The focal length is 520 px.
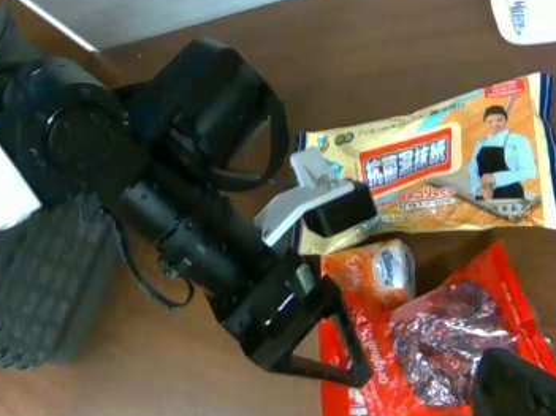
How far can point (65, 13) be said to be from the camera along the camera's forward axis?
3.053 ft

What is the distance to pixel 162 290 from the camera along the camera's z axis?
612 millimetres

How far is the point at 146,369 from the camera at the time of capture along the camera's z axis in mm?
573

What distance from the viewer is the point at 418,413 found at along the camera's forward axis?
1.204 ft

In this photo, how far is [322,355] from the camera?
0.421 meters

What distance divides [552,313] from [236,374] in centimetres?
27.4

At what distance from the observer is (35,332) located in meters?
0.604

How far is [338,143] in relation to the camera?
499 millimetres

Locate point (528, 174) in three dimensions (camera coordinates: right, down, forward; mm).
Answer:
(182, -25, 395)

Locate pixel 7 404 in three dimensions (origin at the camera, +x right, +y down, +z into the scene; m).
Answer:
(-0.384, 0.279, 0.702)

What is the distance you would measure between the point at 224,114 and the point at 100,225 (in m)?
0.418

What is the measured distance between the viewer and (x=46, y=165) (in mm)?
250

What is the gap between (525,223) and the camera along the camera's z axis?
390 millimetres

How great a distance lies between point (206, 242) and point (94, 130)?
104 mm

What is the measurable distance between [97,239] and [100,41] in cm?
51.6

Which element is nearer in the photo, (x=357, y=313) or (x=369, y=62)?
(x=357, y=313)

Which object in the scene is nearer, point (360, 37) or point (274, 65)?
point (360, 37)

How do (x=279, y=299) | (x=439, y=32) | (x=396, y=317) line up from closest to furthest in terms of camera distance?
(x=279, y=299) < (x=396, y=317) < (x=439, y=32)

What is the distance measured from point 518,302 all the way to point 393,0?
37.8 cm

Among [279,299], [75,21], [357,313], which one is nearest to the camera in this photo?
[279,299]

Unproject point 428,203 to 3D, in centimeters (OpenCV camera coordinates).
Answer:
(11.8, -0.4, 42.2)

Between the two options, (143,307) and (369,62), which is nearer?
(369,62)

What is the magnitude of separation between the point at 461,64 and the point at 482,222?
0.177 meters
